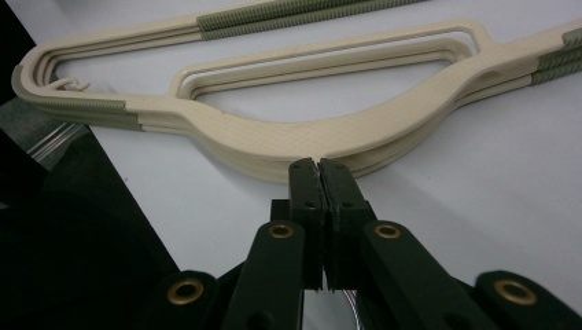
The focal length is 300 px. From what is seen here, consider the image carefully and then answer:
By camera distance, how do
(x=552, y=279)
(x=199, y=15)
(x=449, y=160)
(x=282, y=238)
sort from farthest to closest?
(x=199, y=15)
(x=449, y=160)
(x=552, y=279)
(x=282, y=238)

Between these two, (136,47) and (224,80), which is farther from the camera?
(136,47)

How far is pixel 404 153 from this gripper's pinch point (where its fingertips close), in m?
0.047

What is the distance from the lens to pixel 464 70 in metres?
0.108

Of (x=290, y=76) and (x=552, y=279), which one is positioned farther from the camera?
(x=290, y=76)

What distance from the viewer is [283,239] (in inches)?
2.57

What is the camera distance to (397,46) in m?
0.154

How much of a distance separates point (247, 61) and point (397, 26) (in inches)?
3.44

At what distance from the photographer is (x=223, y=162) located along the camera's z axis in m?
0.152

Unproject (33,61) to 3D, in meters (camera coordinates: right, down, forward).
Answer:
(-0.182, -0.073, 0.210)

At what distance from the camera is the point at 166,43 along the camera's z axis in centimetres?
20.9

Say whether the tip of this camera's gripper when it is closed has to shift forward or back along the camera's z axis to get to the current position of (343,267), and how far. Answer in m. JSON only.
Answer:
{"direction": "back", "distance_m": 0.037}

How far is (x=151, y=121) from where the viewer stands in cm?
16.2

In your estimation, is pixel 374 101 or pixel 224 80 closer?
pixel 374 101

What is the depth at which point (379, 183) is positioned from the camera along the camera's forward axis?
0.421ft

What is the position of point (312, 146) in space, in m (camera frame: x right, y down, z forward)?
(0.008, -0.006, 0.104)

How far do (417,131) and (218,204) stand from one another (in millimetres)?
95

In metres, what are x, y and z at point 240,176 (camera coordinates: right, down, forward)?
(-0.024, 0.006, 0.146)

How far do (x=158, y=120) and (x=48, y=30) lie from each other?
19.4cm

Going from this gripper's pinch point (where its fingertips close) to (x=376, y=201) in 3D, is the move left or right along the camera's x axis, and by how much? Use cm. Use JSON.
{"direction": "right", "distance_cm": 2.8}

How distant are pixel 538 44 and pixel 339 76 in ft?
0.284

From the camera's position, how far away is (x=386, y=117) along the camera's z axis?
0.102 metres

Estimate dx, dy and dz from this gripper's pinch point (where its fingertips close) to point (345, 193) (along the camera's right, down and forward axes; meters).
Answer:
(0.005, 0.001, -0.035)

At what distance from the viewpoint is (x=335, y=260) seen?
2.96 inches

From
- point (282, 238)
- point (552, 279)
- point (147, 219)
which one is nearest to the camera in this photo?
point (282, 238)

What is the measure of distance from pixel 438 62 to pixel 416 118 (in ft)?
0.235

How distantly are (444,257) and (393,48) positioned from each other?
0.104 metres
